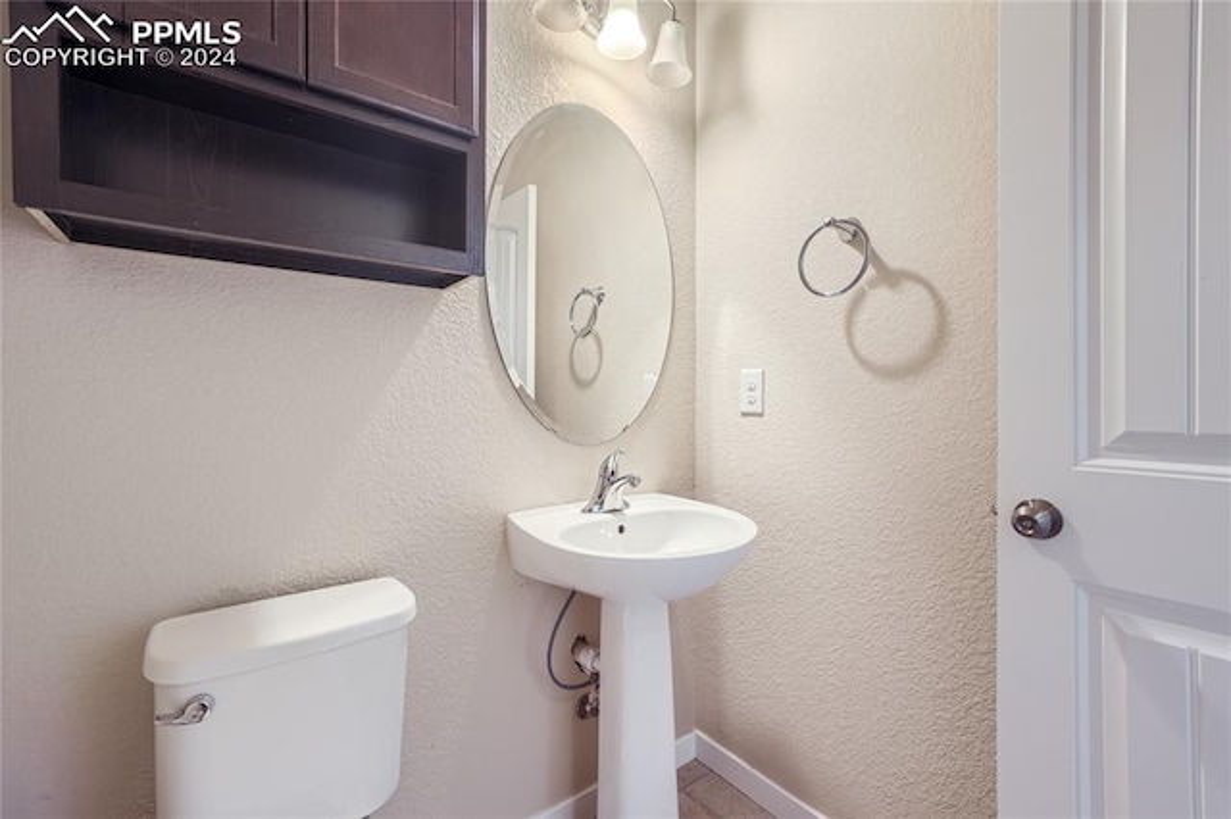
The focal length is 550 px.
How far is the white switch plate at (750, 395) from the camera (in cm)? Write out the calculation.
Endpoints: (751, 368), (751, 416)
Real span ≈ 13.0 cm
Apparent span = 416 − 368 = 48 px
Depth = focal length × real span / apparent span = 550 × 13.0 / 48 = 149.0 cm
